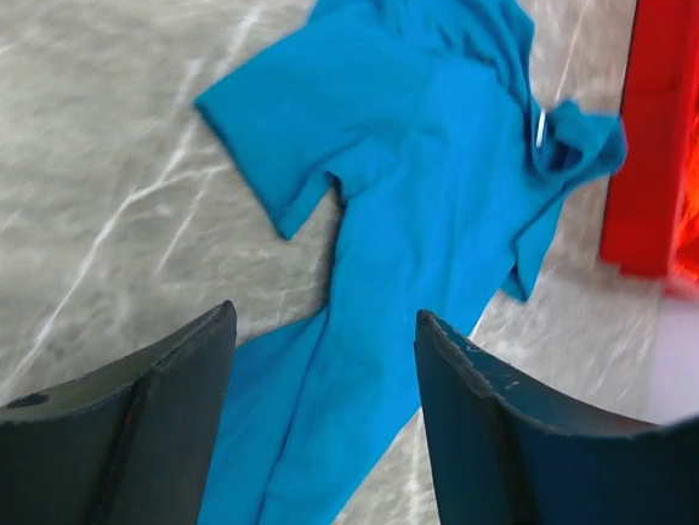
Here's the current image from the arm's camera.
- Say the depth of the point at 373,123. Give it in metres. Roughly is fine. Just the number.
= 0.31
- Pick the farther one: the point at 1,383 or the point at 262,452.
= point at 262,452
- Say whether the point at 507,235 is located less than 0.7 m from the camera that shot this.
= yes
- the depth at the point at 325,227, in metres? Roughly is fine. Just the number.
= 0.30
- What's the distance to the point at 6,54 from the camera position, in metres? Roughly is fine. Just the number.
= 0.19
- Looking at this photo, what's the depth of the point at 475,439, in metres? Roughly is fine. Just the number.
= 0.08
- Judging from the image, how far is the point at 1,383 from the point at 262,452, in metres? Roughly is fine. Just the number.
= 0.13
